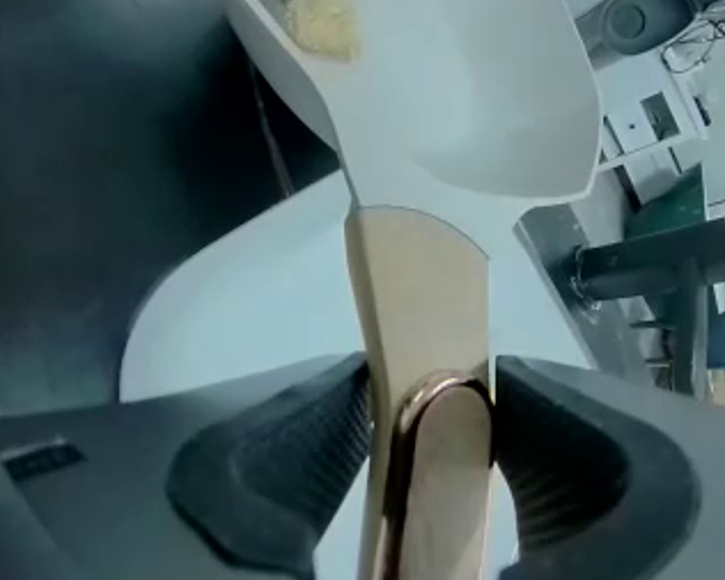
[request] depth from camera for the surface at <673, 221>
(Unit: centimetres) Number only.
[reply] 168.7
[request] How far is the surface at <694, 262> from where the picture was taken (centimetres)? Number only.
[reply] 20.7
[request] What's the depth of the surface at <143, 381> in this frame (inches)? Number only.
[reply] 6.1
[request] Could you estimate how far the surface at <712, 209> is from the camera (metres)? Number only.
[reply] 1.876
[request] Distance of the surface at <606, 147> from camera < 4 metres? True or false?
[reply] true
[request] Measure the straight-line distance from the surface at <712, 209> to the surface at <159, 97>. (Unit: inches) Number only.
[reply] 133.3
